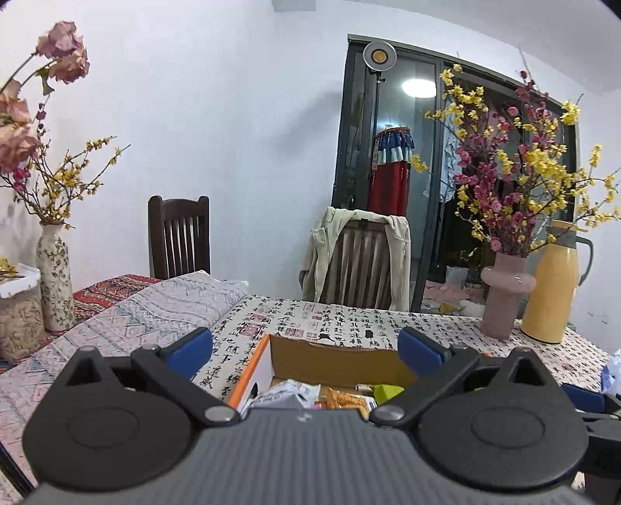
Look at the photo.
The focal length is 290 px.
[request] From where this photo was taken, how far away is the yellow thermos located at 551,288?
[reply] 53.2 centimetres
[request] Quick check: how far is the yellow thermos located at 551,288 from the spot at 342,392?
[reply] 61.0 centimetres
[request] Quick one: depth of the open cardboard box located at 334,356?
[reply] 37.7 centimetres
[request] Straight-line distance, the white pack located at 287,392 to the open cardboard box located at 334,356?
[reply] 15.9 centimetres
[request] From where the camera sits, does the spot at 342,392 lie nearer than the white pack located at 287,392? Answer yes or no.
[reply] no
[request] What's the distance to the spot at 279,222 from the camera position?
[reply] 193.7 centimetres
